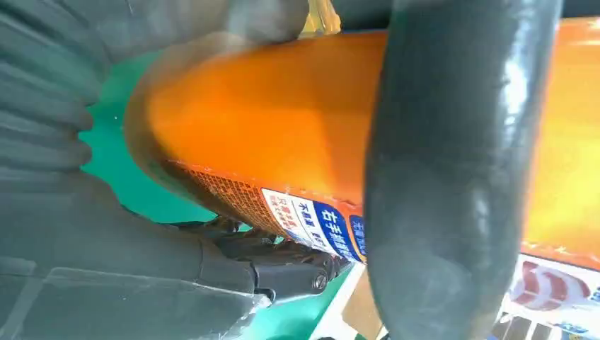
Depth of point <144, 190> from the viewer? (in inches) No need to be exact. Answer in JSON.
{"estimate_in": 10}
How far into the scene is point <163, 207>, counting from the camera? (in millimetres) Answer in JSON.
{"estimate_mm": 277}
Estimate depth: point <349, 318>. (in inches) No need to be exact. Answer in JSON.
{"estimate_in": 36}
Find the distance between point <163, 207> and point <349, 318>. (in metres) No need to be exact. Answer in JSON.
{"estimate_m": 0.79}
